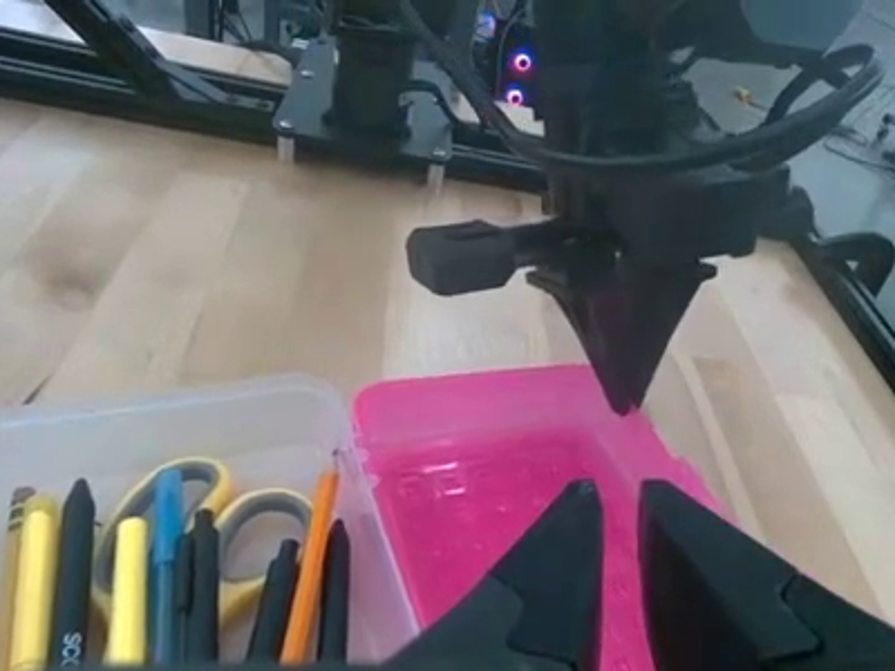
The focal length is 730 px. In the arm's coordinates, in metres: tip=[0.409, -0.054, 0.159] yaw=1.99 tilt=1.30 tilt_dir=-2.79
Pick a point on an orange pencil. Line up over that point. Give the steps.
Orange pencil: at (314, 555)
Spot straight below the gripper: below the picture
Error right in the picture ≈ -0.065 m
Error up in the picture ≈ 0.101 m
Picture right, in the arm's axes = (cos(yaw), sin(yaw)) = (cos(1.99), sin(1.99)) = (-0.407, 0.913)
Picture up, in the arm's axes = (-sin(yaw), cos(yaw)) = (-0.913, -0.407)
Move = error right × picture right + error up × picture up = -0.065 × (-0.407, 0.913) + 0.101 × (-0.913, -0.407) = (-0.066, -0.100) m
Target = tip + move = (0.409, -0.054) + (-0.066, -0.100) = (0.343, -0.154) m
Distance to move = √((-0.066)² + (-0.100)²) = 0.120 m
Already lined up (within 0.02 m)? 0.120 ≥ 0.02, so no
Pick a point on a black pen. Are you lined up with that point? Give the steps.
Black pen: at (79, 511)
Spot straight below the gripper: below the picture
Error right in the picture ≈ -0.147 m
Error up in the picture ≈ 0.104 m
Picture right, in the arm's axes = (cos(yaw), sin(yaw)) = (cos(1.99), sin(1.99)) = (-0.407, 0.913)
Picture up, in the arm's axes = (-sin(yaw), cos(yaw)) = (-0.913, -0.407)
Move = error right × picture right + error up × picture up = -0.147 × (-0.407, 0.913) + 0.104 × (-0.913, -0.407) = (-0.035, -0.177) m
Target = tip + move = (0.409, -0.054) + (-0.035, -0.177) = (0.374, -0.231) m
Distance to move = √((-0.035)² + (-0.177)²) = 0.180 m
Lined up (within 0.02 m)? 0.180 ≥ 0.02, so no
